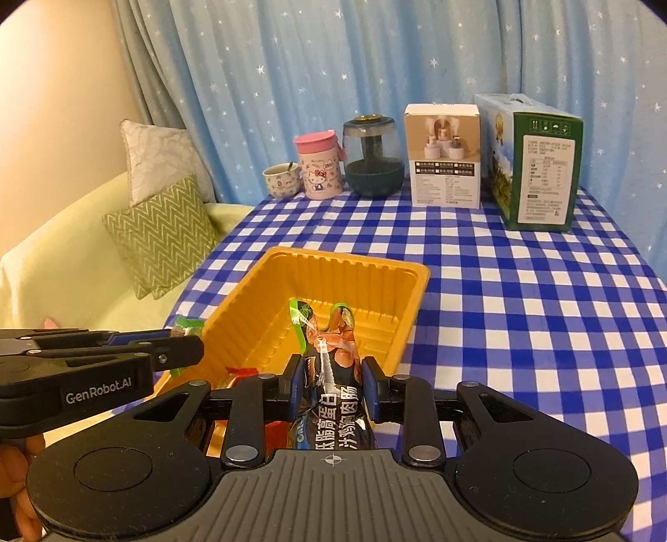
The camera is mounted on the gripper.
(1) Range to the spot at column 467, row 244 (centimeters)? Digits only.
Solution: 45.5
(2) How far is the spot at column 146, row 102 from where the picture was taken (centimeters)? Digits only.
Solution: 115.7
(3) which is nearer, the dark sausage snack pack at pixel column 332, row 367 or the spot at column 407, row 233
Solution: dark sausage snack pack at pixel column 332, row 367
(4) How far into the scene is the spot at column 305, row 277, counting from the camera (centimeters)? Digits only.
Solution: 41.3
